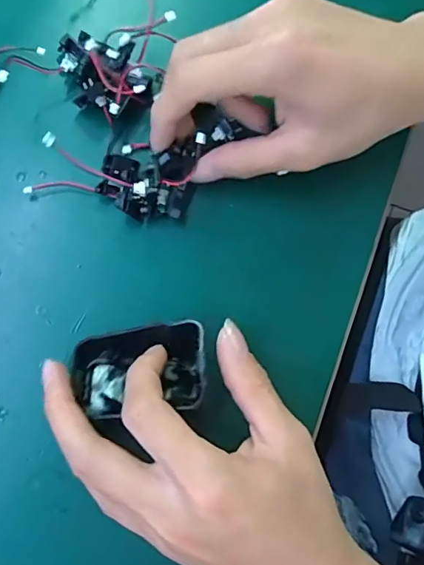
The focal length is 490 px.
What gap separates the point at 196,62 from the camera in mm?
221

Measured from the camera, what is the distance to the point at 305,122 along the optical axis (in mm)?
239

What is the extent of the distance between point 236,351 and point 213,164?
99 mm

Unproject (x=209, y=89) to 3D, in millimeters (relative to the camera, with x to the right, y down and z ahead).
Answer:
(-3, -88, 223)

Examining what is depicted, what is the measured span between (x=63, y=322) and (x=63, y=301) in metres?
0.01

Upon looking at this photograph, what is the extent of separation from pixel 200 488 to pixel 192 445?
0.65 inches

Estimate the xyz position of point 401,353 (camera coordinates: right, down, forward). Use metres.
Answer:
(0.128, 0.049, 0.369)

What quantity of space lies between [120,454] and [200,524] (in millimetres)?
44

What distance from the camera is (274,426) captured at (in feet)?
0.76

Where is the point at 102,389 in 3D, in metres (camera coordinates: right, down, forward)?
(-0.062, 0.058, 0.266)

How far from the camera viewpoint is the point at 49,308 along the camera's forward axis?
0.864ft

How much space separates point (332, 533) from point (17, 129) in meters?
0.26

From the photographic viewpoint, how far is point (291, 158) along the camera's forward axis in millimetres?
252

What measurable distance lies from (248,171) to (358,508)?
0.899ft

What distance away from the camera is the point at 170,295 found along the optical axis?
27.8 cm

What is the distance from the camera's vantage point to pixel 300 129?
0.24 metres

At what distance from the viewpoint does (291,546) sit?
20.9 cm

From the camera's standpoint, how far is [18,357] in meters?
0.26
